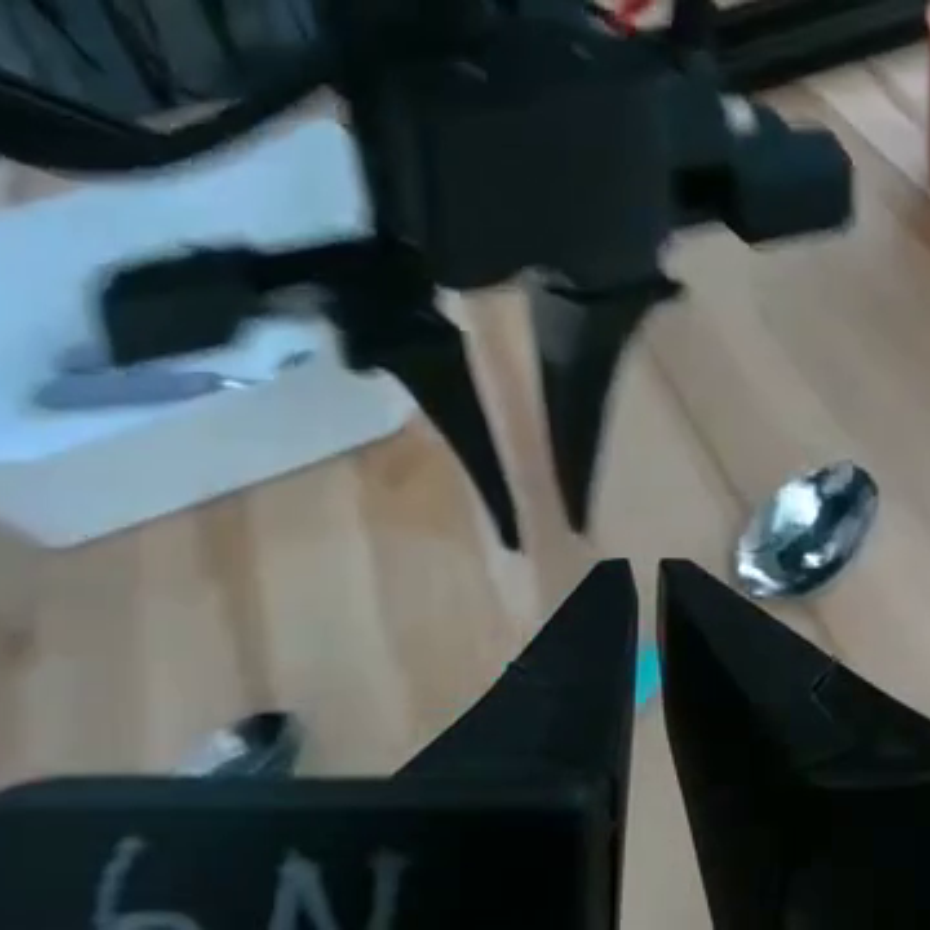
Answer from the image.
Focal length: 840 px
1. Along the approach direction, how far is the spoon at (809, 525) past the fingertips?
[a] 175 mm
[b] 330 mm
a
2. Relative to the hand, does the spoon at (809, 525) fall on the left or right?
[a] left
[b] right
b
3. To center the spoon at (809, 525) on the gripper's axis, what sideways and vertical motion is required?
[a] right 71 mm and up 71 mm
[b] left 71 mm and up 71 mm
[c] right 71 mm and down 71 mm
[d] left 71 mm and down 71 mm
c
